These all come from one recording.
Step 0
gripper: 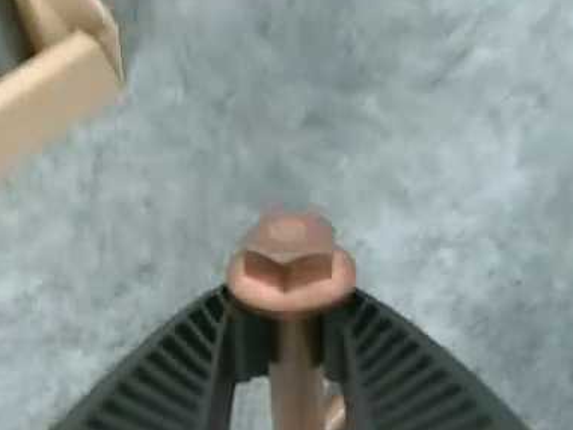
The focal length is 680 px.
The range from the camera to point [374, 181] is 23.7 cm.
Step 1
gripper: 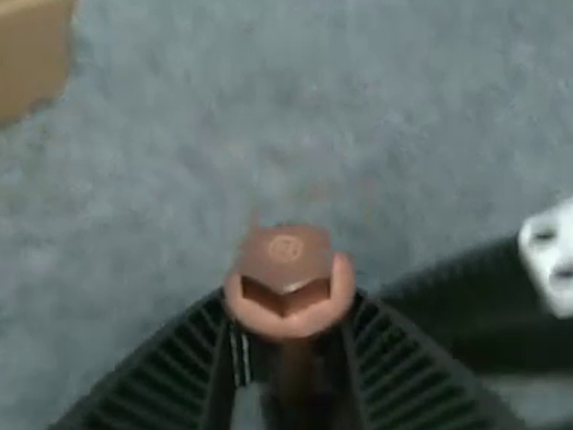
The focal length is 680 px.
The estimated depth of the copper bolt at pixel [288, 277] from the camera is 11.3 cm.
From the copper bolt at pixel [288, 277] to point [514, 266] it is 4.2 cm.
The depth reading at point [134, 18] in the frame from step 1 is 29.2 cm.
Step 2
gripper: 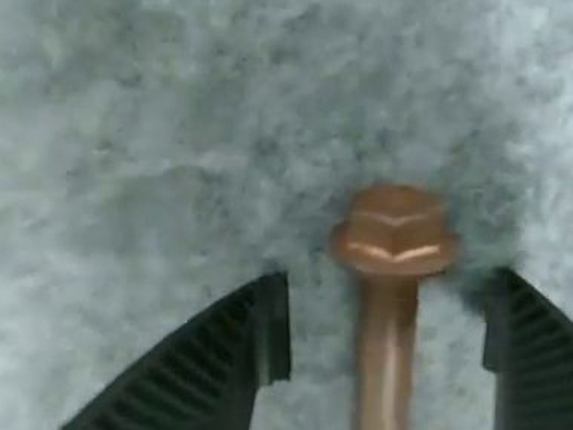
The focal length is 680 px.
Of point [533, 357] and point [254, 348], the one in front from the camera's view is point [533, 357].
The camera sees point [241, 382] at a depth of 11.3 cm.
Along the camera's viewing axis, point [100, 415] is 9.7 cm out.
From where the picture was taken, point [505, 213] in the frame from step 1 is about 33.1 cm away.
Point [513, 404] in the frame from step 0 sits 26.1 cm from the camera.
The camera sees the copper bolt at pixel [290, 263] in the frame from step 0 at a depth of 11.9 cm.
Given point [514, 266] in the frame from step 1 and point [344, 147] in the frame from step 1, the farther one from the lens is point [344, 147] in the frame from step 1.
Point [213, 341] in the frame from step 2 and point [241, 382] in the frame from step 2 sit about 0.8 cm from each other.
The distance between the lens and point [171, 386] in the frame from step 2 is 10.3 cm.
